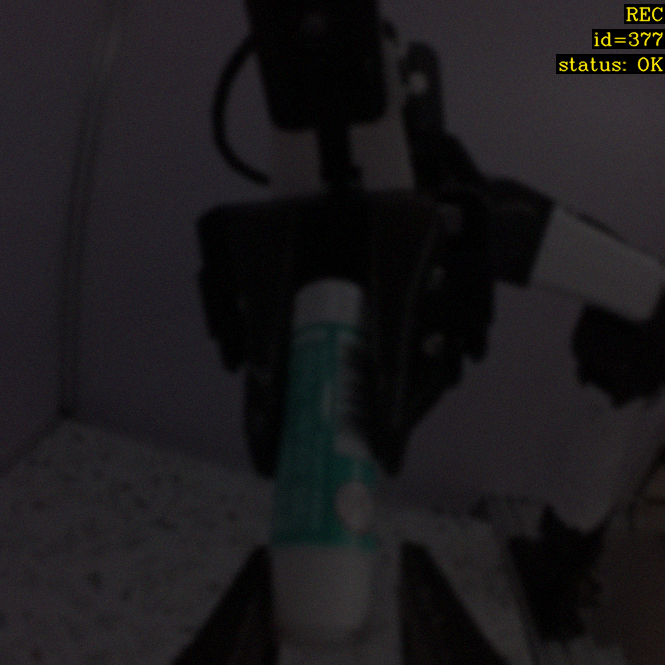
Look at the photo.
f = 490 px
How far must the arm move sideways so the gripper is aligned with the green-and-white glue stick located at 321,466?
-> left by 0.003 meters
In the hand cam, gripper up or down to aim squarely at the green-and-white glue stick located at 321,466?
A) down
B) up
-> B
